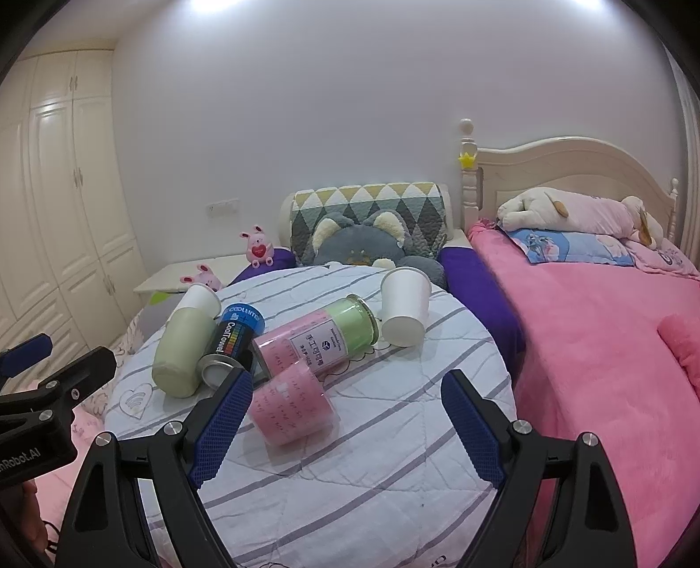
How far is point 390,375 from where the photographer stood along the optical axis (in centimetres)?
28.0

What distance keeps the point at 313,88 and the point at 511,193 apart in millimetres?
1011

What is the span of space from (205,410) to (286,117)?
1333 mm

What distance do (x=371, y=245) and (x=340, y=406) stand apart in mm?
769

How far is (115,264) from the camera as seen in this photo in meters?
1.40

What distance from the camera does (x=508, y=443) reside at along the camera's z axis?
61 millimetres

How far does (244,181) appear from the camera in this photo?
50.34 inches

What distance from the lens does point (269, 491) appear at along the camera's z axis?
16.7cm

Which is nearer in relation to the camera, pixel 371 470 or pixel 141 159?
pixel 371 470

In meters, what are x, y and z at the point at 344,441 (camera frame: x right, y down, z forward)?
(-0.004, 0.137, 0.210)

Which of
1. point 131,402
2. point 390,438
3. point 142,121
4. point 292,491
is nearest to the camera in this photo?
point 292,491

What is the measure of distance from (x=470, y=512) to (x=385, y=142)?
4.081ft

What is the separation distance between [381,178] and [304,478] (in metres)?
1.19

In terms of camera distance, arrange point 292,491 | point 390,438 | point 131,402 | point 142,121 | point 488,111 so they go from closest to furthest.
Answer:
point 292,491
point 390,438
point 131,402
point 488,111
point 142,121

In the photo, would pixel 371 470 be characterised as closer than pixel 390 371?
Yes

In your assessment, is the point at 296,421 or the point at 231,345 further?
the point at 231,345

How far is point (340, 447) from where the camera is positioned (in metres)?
0.20

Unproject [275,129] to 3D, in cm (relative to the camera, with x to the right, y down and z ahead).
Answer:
(-35.0, -74.6, 112.5)

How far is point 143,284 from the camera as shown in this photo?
1365 mm

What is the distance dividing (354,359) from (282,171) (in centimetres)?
116.6

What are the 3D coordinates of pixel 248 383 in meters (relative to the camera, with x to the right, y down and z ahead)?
(-0.044, 0.043, 0.107)

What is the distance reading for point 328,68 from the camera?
94.6 centimetres

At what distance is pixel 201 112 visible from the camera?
110.6 cm
